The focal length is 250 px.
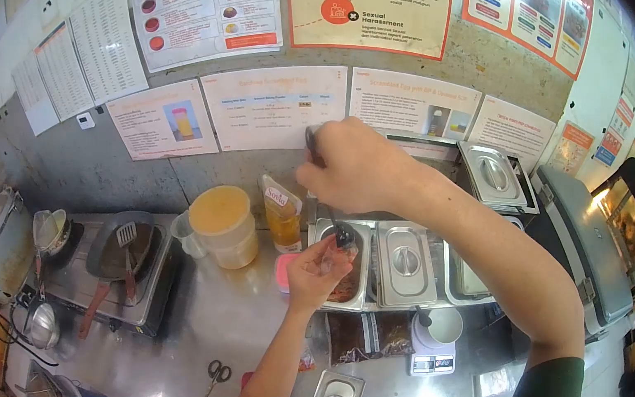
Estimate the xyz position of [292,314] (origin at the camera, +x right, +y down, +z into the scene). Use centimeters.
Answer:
(-3.5, 16.8, 34.0)

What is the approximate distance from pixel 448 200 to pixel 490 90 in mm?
465

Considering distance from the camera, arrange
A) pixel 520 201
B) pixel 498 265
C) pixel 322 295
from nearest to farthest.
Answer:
pixel 498 265, pixel 322 295, pixel 520 201

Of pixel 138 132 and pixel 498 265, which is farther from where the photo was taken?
pixel 138 132

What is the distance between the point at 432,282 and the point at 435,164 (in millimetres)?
316

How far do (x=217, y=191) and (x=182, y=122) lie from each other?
20.4cm

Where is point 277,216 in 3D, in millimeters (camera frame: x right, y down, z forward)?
(-107, 48, 668)

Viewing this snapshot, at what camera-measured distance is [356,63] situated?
439mm

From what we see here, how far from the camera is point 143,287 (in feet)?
1.73

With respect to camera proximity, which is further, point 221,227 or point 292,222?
point 292,222

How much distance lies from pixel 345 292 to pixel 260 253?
42.5cm

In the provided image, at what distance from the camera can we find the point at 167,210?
2.392 ft

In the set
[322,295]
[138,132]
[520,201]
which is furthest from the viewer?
[138,132]

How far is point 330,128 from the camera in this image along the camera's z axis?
0.20 metres

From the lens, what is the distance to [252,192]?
0.70 meters

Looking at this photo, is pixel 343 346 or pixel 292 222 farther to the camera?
pixel 292 222

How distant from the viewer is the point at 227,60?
420 millimetres

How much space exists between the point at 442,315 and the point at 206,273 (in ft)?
2.47

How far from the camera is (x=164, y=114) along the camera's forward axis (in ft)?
1.62

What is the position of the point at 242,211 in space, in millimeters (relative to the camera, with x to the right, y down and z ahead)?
(-184, 30, 604)

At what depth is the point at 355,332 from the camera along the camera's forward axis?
0.56m

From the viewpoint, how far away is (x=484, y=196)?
1.515 ft

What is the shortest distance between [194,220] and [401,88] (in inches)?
22.28
